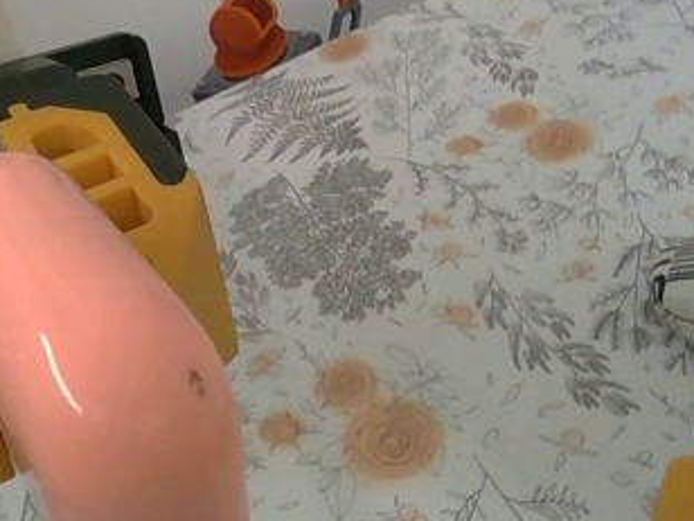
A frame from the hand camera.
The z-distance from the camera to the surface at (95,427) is 8.7 cm.
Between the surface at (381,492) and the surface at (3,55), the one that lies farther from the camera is the surface at (381,492).
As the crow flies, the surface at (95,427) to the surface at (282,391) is 37.2 cm.
